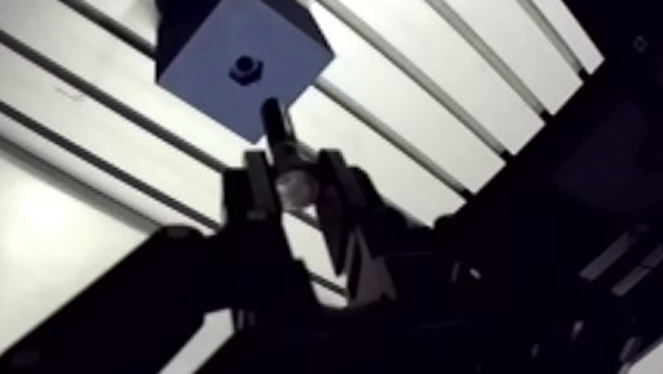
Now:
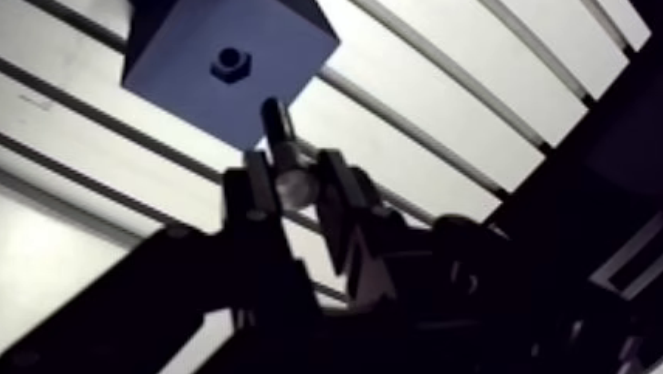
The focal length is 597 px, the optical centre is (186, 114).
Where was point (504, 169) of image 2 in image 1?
[468, 172]
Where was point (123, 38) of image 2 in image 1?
[151, 43]
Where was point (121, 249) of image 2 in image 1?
[132, 227]
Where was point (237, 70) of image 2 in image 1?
[251, 74]
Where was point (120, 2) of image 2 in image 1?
[150, 12]
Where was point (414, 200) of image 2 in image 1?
[389, 196]
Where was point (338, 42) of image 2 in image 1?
[333, 56]
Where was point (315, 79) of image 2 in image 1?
[310, 86]
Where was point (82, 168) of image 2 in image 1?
[103, 154]
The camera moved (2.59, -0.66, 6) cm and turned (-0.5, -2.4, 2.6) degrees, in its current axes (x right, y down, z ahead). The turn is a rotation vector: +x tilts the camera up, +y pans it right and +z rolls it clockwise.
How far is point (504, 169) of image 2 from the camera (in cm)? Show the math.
In image 1: (468, 172)
Lens distortion: too large to triangulate
Estimated depth ≈ 39.7 cm
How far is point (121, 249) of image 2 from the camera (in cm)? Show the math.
In image 1: (132, 227)
Lens distortion: small
With the camera's turn undone = (132, 227) rotated by (0.5, 2.4, -2.6) degrees = (162, 223)
Parallax in x = 162 - 121 = 41 px
Pixels from centre = 162 - 186 = -24 px
Depth = (focal length * move right - pixels from centre * move ahead) / parallax = (597 * 2.59 - (-24) * 6) / 41 = (1546.23 - (-144)) / 41 = 1690.23 / 41 = 41.2 cm
